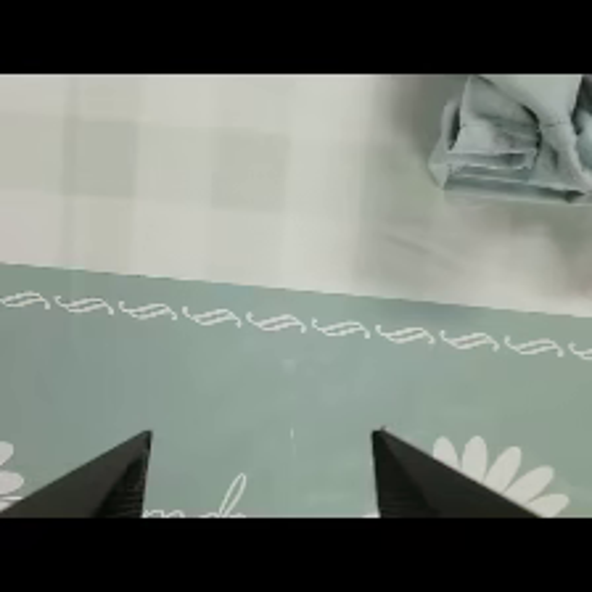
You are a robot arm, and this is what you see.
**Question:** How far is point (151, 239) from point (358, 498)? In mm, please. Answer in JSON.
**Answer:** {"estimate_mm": 187}

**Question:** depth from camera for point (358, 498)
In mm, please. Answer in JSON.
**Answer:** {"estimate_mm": 348}

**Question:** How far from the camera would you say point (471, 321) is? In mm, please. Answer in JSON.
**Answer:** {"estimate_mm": 333}

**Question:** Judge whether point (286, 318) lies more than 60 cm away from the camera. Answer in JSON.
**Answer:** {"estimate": false}

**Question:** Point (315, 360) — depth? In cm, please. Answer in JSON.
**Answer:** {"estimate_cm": 33.9}

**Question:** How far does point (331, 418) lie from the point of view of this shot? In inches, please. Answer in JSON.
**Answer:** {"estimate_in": 13.5}

